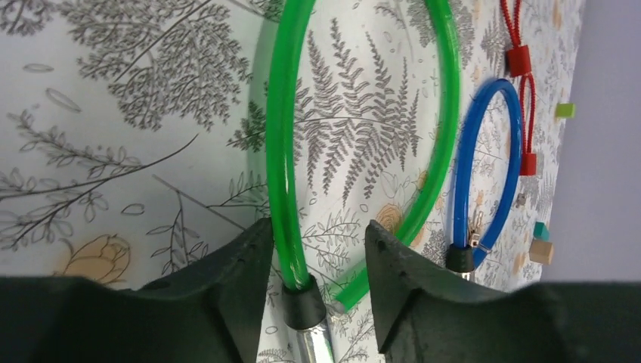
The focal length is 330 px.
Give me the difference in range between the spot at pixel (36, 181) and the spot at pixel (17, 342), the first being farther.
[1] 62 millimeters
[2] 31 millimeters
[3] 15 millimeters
1
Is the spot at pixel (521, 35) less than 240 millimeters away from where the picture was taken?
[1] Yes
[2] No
2
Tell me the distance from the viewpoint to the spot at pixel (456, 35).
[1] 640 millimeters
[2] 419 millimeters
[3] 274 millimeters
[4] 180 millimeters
3
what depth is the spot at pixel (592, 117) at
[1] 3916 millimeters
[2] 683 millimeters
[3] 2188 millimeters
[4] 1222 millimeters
2
